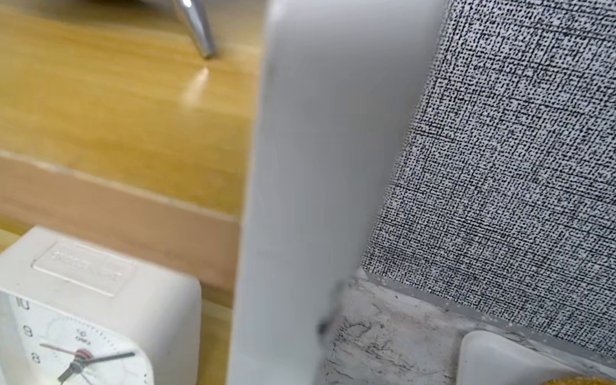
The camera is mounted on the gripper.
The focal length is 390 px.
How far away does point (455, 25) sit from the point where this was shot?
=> 0.389 metres
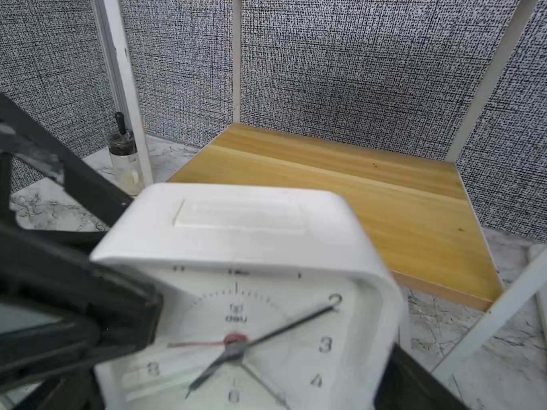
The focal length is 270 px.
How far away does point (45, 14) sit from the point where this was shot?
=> 0.522 metres
